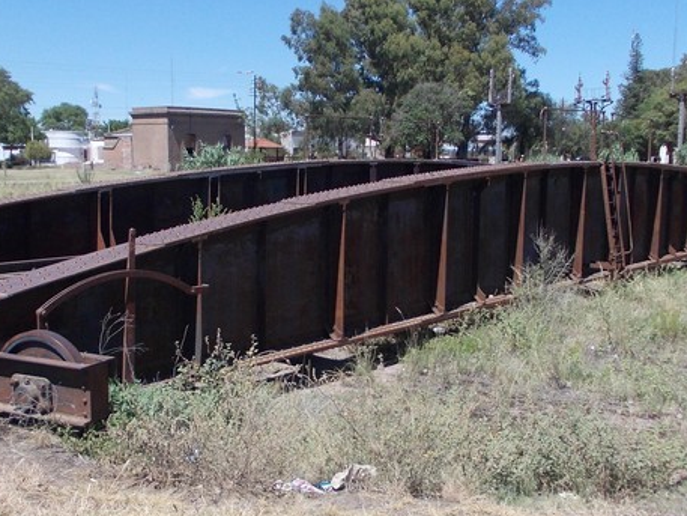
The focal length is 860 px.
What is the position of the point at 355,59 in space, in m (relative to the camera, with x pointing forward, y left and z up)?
(59.77, -0.82, 13.71)

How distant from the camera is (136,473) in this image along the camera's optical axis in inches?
192

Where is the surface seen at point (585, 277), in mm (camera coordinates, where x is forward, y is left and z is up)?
(12911, -3606, -293)

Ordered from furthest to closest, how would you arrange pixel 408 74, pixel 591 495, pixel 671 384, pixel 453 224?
pixel 408 74
pixel 453 224
pixel 671 384
pixel 591 495

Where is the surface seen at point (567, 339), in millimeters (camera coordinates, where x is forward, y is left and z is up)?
(9730, -2521, -916)

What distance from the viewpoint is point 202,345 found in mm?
7339

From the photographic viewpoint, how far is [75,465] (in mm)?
4999

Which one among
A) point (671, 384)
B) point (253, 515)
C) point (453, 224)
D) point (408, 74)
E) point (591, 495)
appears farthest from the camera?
point (408, 74)

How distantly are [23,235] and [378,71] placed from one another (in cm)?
5189

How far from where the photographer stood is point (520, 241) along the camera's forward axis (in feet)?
37.0

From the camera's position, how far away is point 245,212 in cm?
799

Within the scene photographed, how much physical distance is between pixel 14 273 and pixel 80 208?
1.56 meters

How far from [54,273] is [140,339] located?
3.04ft

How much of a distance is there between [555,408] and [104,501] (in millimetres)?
4372

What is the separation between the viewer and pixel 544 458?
5.51 meters

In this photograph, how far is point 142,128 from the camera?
67390mm

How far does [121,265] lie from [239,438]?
2125 mm

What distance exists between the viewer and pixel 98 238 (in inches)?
418

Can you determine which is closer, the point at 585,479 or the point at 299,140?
the point at 585,479

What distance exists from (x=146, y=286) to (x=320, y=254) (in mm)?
2107

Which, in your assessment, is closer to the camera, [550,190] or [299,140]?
[550,190]

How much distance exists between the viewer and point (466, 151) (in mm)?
61098

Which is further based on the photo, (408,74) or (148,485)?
(408,74)
